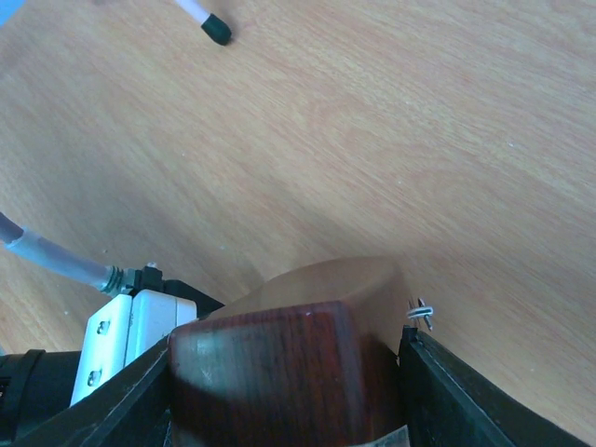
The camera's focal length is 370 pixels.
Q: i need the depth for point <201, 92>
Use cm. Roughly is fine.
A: 35
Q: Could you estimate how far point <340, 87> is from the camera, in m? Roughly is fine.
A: 0.31
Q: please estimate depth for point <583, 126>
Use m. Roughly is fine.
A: 0.25
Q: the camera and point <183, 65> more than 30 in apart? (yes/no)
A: no
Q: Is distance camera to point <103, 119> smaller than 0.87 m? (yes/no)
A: yes
